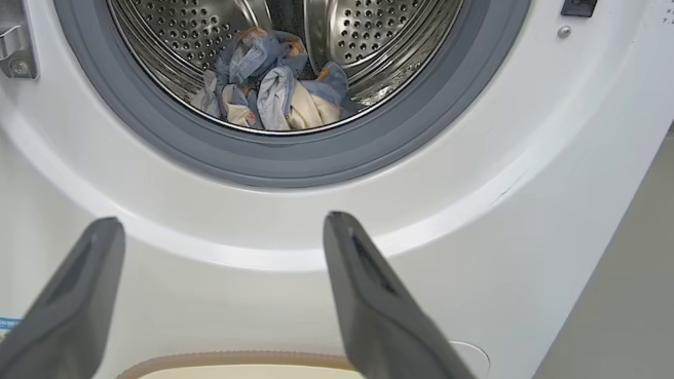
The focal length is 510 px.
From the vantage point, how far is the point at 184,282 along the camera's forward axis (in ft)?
1.446

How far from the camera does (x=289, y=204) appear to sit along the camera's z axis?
1.398 feet

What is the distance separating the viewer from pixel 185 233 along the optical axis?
426 mm

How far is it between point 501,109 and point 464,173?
0.059 m

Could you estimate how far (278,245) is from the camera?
44.7cm

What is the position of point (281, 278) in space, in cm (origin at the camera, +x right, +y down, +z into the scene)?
(-5.1, 8.0, 45.2)

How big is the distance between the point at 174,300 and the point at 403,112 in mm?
264

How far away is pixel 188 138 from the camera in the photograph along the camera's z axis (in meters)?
0.378

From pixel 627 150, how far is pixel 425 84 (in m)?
0.155

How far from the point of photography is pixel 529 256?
46.7 cm

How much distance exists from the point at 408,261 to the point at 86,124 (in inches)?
11.47

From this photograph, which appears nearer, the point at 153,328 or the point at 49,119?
the point at 49,119

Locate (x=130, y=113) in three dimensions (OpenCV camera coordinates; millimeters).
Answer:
(-155, -56, 353)

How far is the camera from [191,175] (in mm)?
396

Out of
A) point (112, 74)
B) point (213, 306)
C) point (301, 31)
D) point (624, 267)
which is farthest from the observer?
point (624, 267)

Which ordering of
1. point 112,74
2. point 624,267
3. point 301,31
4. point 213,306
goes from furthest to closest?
point 624,267
point 301,31
point 213,306
point 112,74

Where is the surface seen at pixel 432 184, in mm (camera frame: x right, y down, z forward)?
(75, -4, 430)

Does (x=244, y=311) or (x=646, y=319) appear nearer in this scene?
(x=244, y=311)

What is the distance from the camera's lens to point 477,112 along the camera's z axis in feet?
1.298

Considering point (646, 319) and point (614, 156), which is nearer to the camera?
point (614, 156)

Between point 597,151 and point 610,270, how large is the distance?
52.9 centimetres

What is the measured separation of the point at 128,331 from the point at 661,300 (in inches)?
29.56

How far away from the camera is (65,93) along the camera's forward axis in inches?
13.22
